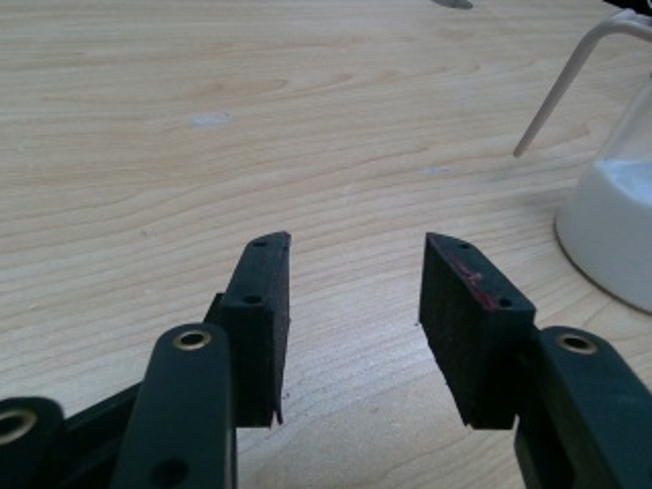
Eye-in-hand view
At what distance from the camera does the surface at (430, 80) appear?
32.1 cm
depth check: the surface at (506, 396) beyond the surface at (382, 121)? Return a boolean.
false
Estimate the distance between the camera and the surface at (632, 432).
5.1 cm
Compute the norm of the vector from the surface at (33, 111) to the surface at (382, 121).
19.1 cm
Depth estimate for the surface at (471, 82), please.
32.9 cm
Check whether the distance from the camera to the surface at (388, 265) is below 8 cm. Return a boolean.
false
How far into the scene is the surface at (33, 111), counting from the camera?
22.5 cm
